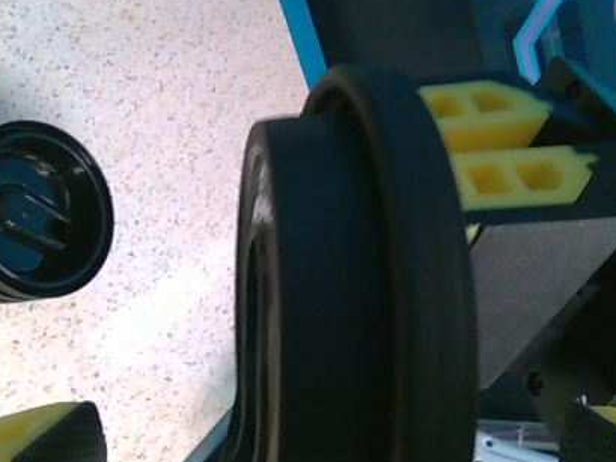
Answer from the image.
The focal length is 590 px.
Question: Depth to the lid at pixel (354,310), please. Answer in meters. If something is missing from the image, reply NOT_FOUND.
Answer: 0.068 metres.

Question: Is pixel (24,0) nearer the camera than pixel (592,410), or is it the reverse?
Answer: Pixel (592,410).

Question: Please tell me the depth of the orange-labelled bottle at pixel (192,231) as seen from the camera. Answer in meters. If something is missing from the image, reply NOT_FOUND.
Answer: NOT_FOUND

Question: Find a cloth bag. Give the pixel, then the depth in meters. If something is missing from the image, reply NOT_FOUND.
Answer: NOT_FOUND

